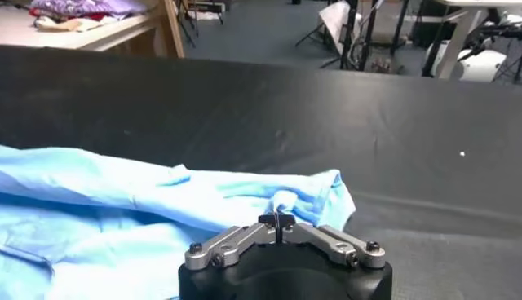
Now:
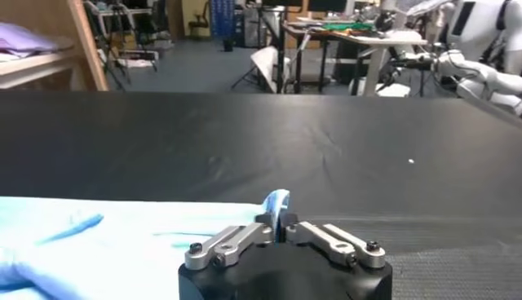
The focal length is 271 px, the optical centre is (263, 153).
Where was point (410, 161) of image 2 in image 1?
[461, 153]
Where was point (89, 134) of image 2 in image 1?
[179, 101]
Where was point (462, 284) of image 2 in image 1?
[472, 265]
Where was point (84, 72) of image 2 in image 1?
[164, 31]
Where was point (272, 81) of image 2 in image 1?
[338, 41]
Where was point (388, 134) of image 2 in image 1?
[447, 122]
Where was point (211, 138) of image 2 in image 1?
[277, 112]
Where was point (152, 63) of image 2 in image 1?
[218, 17]
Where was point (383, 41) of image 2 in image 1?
[481, 3]
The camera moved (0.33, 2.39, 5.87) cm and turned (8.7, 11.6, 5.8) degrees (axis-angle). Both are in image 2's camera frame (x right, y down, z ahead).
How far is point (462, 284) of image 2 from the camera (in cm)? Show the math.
Same point in image 1: (472, 265)
Lens distortion: small
Corrected for the turn = (472, 265) rotated by (-8.7, -11.6, -5.8) degrees = (417, 280)
Parallax in x = 417 - 462 = -45 px
Pixels from centre = 417 - 263 = 154 px
Depth = (focal length · move right - pixels from centre · move ahead) / parallax = (271 · 0.33 - 154 · 5.87) / (-45) = (89.43 - 903.98) / (-45) = -814.55 / (-45) = 18.1 cm
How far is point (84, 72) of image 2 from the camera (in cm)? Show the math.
Same point in image 1: (164, 31)
Lens distortion: small
Corrected for the turn = (164, 31) rotated by (-8.7, -11.6, -5.8) degrees = (93, 82)
Parallax in y = 82 - 72 = 10 px
Pixels from centre = 82 - 153 = -71 px
Depth = (focal length · move down - pixels from centre · move ahead) / parallax = (271 · 2.39 - (-71) · 5.87) / 10 = (647.69 - (-416.77)) / 10 = 1064.46 / 10 = 106.4 cm
